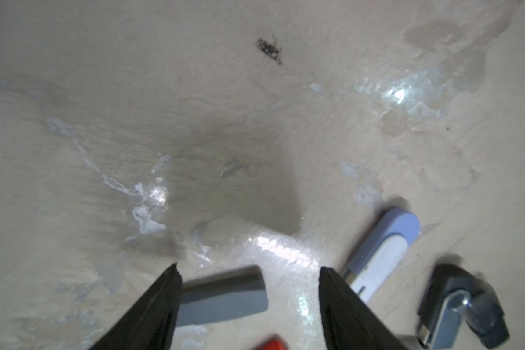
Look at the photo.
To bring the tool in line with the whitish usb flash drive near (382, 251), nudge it right.
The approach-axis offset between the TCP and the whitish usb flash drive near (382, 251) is 0.014 meters.
